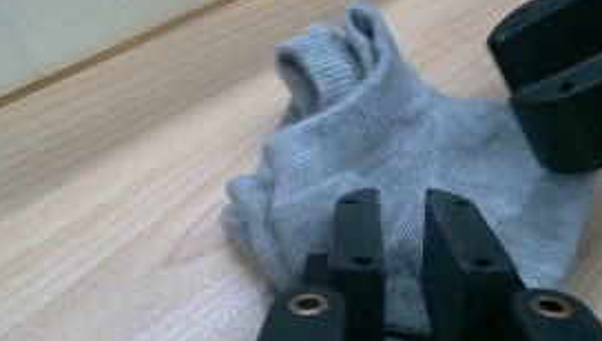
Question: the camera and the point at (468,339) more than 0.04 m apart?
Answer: yes

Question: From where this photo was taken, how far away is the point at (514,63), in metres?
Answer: 0.124

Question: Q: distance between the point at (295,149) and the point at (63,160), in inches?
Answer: 3.2

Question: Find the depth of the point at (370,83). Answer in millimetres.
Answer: 107

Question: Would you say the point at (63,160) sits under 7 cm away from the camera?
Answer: no

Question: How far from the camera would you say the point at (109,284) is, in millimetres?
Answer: 122

